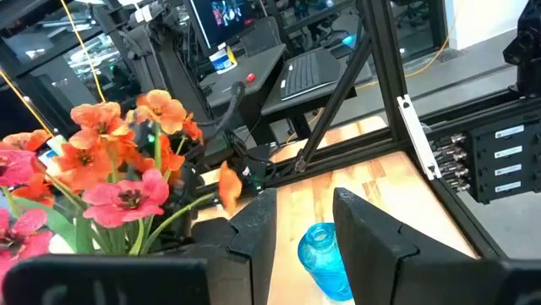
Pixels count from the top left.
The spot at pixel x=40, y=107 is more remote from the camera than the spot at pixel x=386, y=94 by 118 in.
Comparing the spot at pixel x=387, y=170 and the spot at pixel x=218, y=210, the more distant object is the spot at pixel x=218, y=210.
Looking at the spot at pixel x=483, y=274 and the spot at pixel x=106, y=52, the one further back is the spot at pixel x=106, y=52.
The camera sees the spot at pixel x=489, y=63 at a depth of 92 in.
